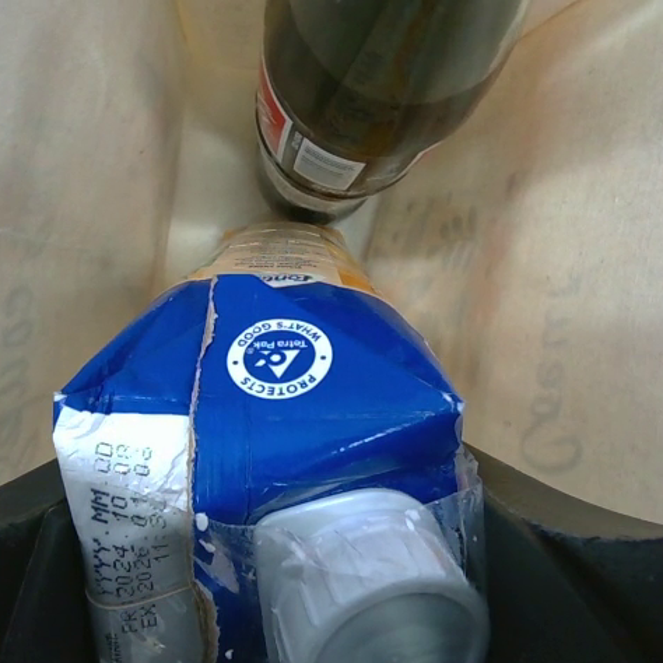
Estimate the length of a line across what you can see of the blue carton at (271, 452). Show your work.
Real size ~ 5.6 cm
Endpoints: (59, 465), (461, 442)
Size in the image = sqrt((461 - 59)**2 + (465 - 442)**2) = 403 px
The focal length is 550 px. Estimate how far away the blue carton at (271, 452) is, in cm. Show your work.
Depth = focal length * real size / size in the image = 550 * 5.6 / 403 = 7.6 cm
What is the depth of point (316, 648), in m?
0.06
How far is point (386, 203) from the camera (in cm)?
26.2
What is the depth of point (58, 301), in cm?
14.5
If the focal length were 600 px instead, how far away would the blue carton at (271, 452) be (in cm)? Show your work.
Depth = focal length * real size / size in the image = 600 * 5.6 / 403 = 8.3 cm
